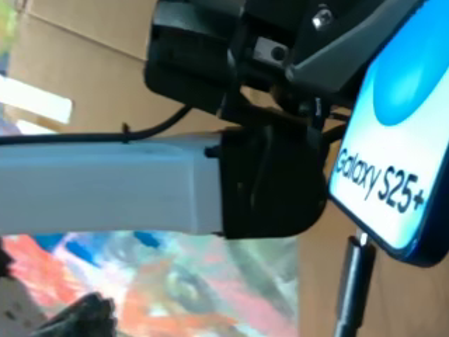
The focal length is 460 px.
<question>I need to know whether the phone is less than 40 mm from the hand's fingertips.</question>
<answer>nope</answer>
